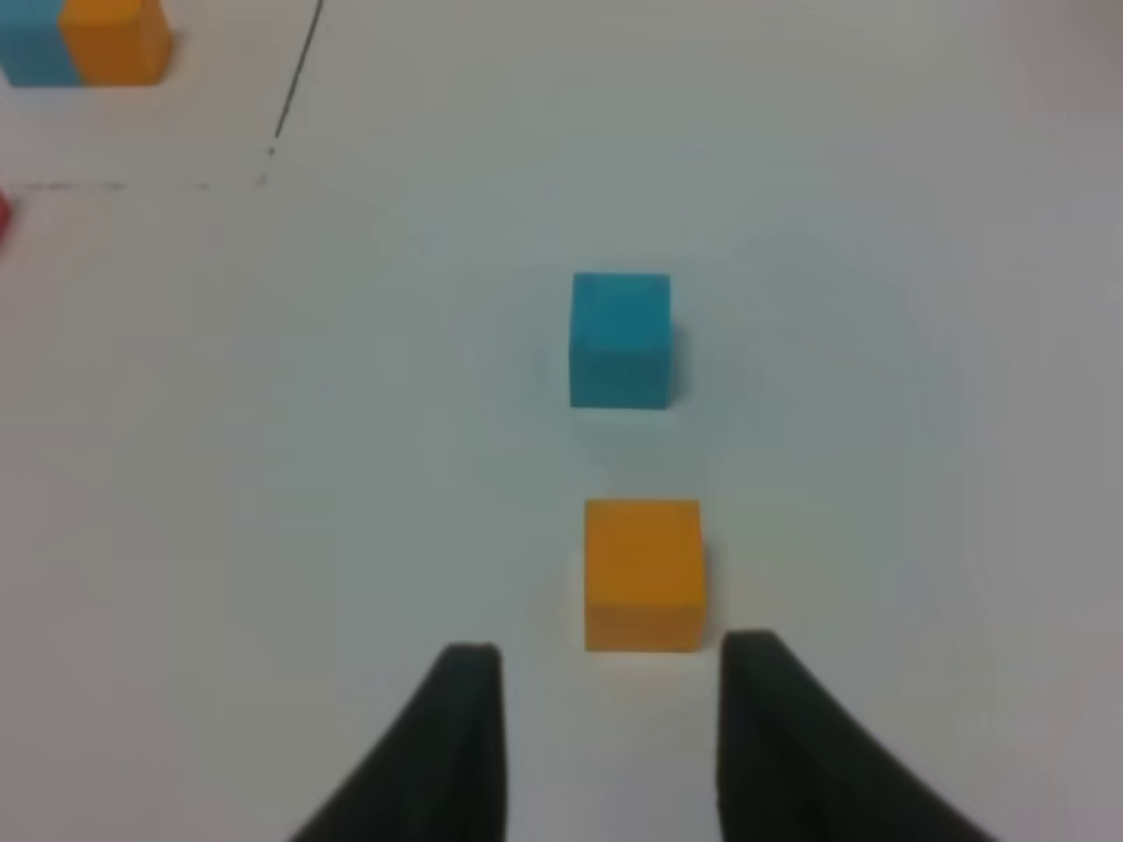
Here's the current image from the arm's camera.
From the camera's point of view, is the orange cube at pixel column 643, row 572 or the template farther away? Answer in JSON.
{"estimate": "template"}
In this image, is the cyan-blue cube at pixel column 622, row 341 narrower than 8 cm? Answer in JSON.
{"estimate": true}
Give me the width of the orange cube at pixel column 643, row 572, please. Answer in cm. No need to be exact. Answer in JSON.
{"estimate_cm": 4}
